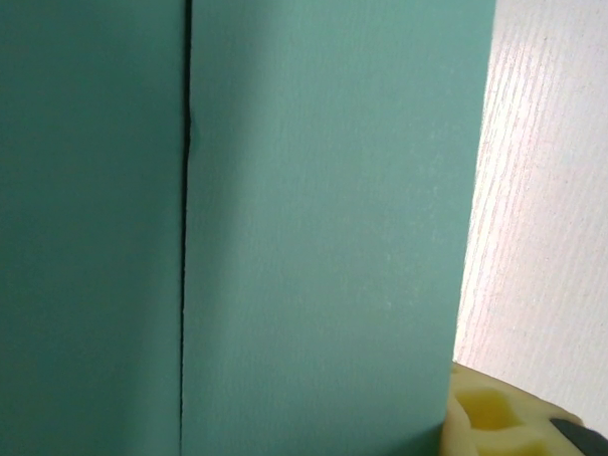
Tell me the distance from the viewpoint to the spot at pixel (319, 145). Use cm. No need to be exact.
6 cm

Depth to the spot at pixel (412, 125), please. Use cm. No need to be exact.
6 cm

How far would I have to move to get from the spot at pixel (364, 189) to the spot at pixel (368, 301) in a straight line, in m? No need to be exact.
0.02 m

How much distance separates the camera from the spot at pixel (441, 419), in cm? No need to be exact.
6 cm

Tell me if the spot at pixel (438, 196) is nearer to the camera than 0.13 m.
Yes

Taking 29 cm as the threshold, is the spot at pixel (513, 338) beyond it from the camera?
No

